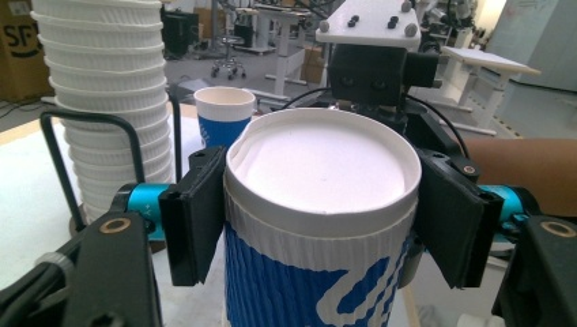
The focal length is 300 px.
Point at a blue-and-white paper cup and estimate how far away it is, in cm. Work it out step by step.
Pixel: (323, 173)
Opposite edges: (227, 218), (411, 218)
Apparent span = 411 - 227 = 184 px
Real span: about 5.2 cm
Distance from the camera = focal length * real span / apparent span = 300 * 5.2 / 184 = 8.5 cm
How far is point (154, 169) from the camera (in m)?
0.247
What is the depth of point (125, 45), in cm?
19.5
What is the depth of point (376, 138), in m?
0.115
